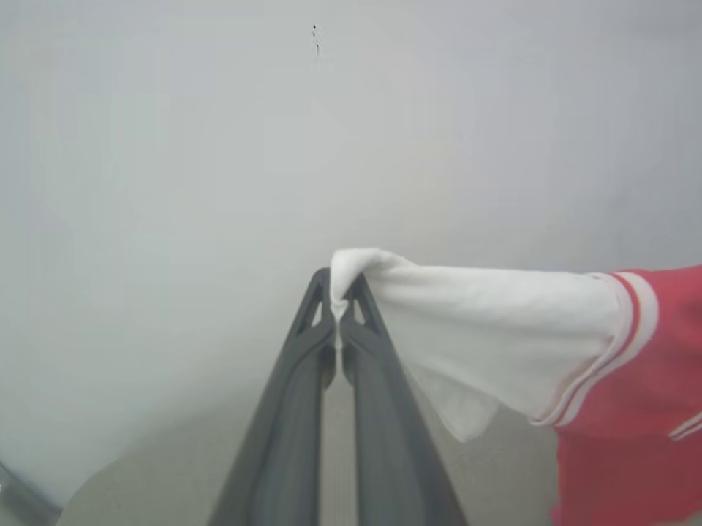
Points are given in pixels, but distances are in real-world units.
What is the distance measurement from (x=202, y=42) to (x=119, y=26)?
0.336ft

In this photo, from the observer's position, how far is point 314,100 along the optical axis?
541mm

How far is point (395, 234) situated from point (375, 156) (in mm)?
148

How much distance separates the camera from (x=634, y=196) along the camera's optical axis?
777 millimetres

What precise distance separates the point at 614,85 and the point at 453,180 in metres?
0.376

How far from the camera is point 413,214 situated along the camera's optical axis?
0.656 meters

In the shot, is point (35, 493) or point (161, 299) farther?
point (35, 493)

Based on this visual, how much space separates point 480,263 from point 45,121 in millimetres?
758

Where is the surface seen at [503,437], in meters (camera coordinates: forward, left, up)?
(0.427, -0.182, -0.209)

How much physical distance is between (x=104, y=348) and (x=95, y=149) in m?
0.335

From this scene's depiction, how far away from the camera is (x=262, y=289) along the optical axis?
640 mm

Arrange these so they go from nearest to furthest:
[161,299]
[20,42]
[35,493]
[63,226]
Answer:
[20,42]
[63,226]
[161,299]
[35,493]

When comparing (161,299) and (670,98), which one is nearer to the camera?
(161,299)

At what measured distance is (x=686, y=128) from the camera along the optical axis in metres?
0.742

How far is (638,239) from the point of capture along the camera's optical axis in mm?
833

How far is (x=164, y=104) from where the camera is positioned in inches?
19.45

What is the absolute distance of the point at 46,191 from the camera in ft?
1.630

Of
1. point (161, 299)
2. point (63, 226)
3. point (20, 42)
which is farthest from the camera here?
point (161, 299)

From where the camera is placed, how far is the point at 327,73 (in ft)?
1.742

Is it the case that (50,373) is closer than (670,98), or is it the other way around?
(50,373)

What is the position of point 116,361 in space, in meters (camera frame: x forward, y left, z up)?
(0.626, 0.411, -0.173)

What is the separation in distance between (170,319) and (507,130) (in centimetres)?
68.8

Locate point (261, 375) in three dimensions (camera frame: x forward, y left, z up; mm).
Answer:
(709, 177, -222)
